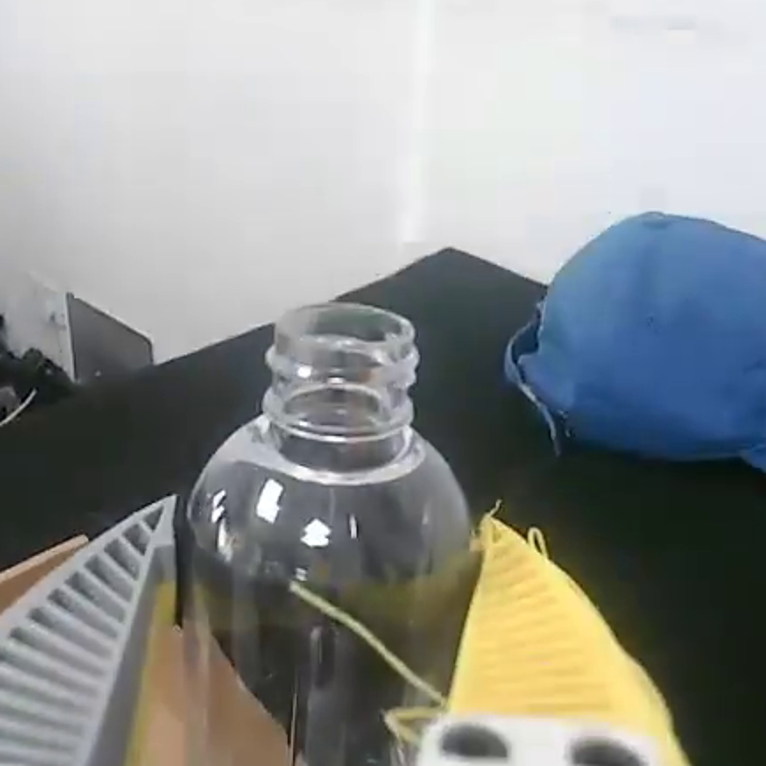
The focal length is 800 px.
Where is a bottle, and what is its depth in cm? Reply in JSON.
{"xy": [325, 502], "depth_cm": 10.5}
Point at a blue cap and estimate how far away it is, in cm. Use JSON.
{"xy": [682, 339], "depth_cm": 45.3}
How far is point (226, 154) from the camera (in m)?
0.99
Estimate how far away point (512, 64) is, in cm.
68.5
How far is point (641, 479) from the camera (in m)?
0.49
